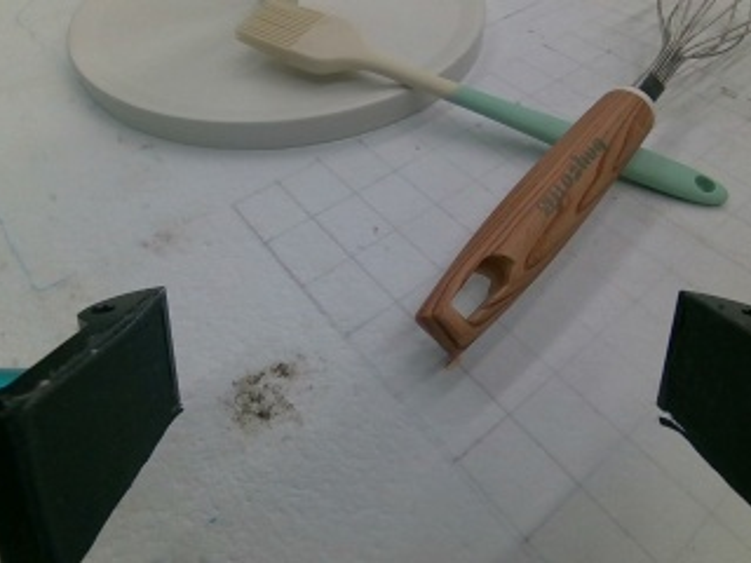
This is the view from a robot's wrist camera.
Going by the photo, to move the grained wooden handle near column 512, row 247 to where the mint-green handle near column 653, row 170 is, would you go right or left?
right
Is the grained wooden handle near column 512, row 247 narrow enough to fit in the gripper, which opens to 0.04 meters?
yep
